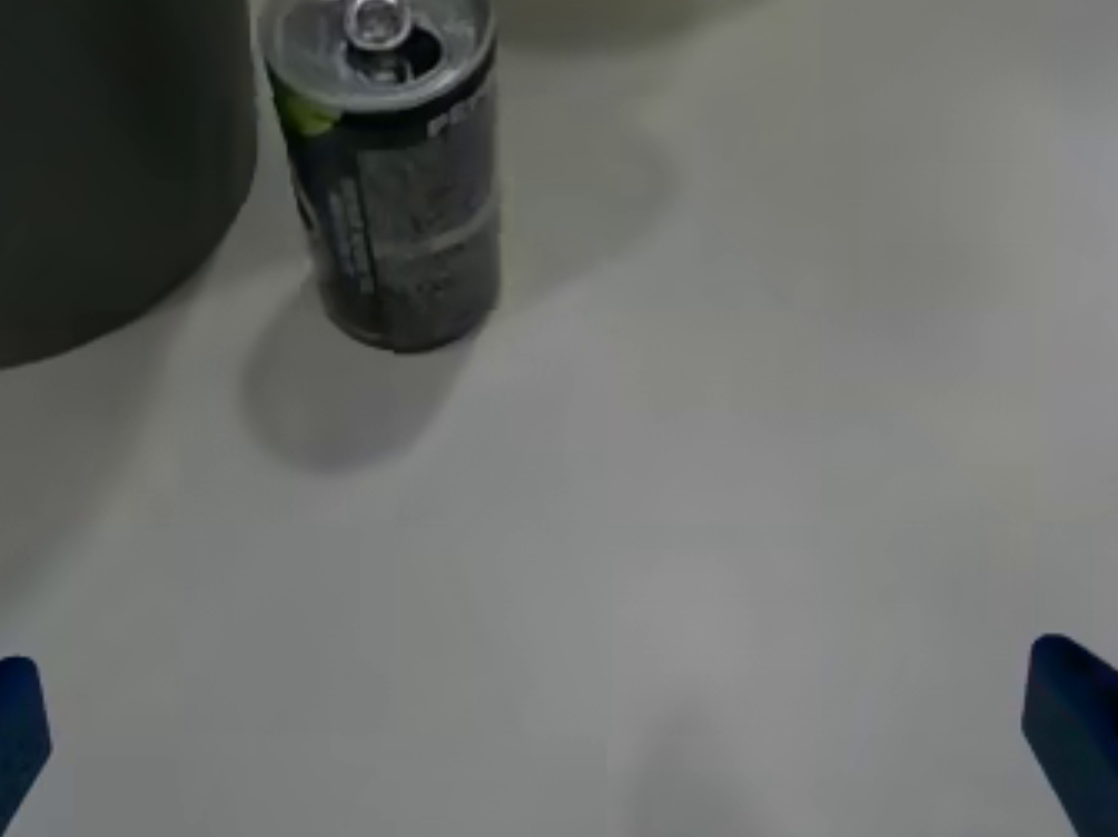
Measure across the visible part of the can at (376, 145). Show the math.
True size ≈ 4.8 cm
Edge pixels: (287, 147), (494, 143)
Size in the image = √((494 − 287)² + (147 − 143)²) = 207 px
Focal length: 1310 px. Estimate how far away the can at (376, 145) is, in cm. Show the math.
Depth = focal length × true size / size in the image = 1310 × 4.8 / 207 = 30.4 cm
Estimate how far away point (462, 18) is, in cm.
29.2
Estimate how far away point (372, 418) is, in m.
0.350
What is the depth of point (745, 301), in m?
0.372
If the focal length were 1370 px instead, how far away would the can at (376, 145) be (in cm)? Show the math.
Depth = focal length × true size / size in the image = 1370 × 4.8 / 207 = 31.8 cm
